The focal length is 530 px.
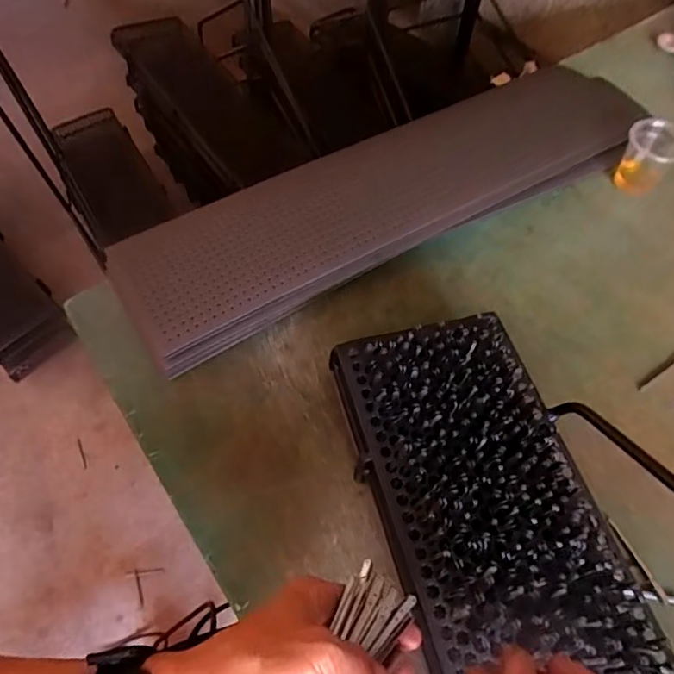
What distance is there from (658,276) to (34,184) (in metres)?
1.319

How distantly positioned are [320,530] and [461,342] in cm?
18.5

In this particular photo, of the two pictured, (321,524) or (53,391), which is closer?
(321,524)

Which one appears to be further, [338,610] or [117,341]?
[117,341]

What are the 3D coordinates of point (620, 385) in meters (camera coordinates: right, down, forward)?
(0.266, 0.046, 0.500)

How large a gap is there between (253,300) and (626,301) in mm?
377

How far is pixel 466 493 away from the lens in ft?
1.181

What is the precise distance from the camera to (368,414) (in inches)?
15.87

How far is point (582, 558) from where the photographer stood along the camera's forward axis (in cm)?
33.8

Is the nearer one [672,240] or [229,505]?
[229,505]

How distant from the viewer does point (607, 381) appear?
19.82 inches

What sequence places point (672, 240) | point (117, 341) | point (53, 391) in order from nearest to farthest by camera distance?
1. point (117, 341)
2. point (672, 240)
3. point (53, 391)

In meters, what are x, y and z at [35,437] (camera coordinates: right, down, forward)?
(-0.586, 0.195, 1.039)

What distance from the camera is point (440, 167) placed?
57.8 cm

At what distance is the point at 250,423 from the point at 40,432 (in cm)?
77.4

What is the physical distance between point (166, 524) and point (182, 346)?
0.622 metres

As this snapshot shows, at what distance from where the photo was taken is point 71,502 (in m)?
0.979

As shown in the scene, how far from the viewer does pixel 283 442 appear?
45.3cm

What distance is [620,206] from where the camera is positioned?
631 mm

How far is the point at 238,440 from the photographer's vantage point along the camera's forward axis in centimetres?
45.6

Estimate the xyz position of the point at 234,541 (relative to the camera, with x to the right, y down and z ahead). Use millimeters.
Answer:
(-78, 157, 410)

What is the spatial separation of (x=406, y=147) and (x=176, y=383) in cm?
35.2

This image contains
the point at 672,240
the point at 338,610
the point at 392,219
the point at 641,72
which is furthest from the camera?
the point at 641,72
